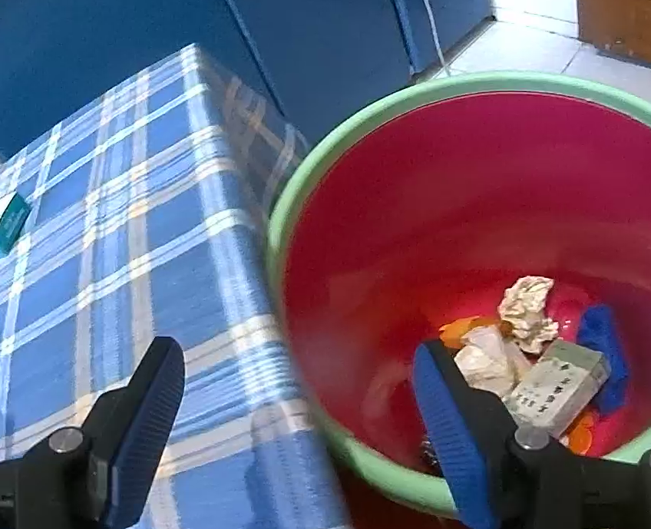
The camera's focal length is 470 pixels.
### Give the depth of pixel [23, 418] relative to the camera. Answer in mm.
189 millimetres

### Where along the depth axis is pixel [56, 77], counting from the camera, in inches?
22.7 inches

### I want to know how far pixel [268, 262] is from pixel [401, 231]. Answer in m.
0.134 metres

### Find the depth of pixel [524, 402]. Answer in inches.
12.9 inches

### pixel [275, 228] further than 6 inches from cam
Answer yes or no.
yes

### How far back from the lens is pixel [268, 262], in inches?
8.9 inches

